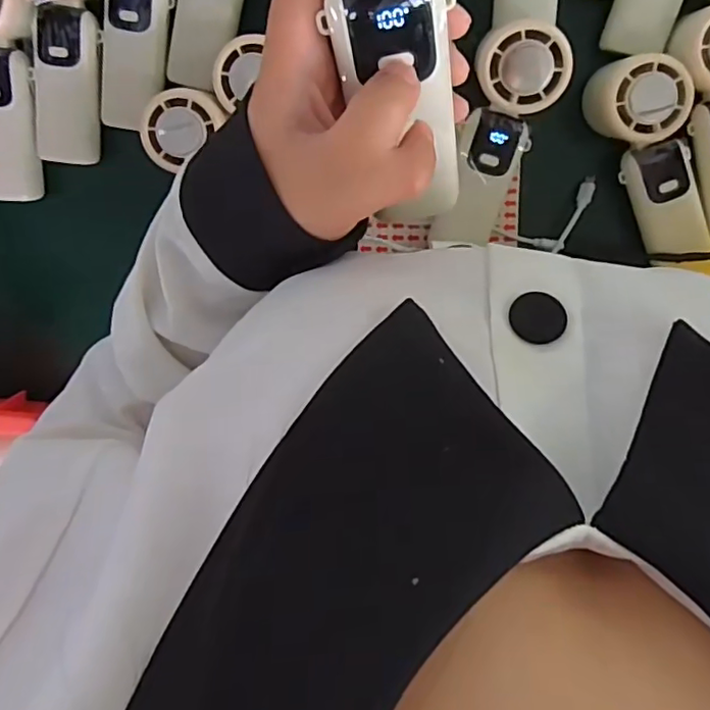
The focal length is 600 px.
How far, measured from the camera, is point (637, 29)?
37.2 cm

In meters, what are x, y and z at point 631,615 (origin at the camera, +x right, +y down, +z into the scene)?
(0.069, 0.063, 0.161)

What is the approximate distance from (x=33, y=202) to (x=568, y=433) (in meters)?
0.423

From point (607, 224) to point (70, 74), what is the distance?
39.8 cm

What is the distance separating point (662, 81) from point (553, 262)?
0.765ft

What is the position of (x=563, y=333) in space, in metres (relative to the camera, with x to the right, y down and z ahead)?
(0.070, -0.009, 0.202)

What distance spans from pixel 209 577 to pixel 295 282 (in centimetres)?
10.5

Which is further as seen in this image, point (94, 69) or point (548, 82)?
point (94, 69)

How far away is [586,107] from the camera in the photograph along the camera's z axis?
1.332 ft

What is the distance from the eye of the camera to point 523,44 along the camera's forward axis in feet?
1.101

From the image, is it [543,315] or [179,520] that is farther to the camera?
[543,315]

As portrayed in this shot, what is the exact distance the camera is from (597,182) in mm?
423

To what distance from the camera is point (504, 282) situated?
21.1 centimetres

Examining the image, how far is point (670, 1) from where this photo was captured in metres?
0.362

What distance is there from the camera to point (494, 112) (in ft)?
1.220

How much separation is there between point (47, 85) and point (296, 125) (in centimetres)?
29.5

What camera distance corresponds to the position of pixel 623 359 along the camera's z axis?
0.197 meters

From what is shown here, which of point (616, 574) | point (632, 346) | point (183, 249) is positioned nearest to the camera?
point (616, 574)

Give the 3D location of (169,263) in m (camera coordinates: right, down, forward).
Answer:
(-0.075, -0.039, 0.244)

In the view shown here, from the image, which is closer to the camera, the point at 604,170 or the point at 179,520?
the point at 179,520

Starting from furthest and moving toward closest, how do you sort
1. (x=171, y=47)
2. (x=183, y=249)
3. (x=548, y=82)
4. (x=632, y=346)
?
1. (x=171, y=47)
2. (x=548, y=82)
3. (x=183, y=249)
4. (x=632, y=346)

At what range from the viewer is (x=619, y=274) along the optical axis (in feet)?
0.679

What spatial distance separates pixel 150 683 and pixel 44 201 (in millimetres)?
402
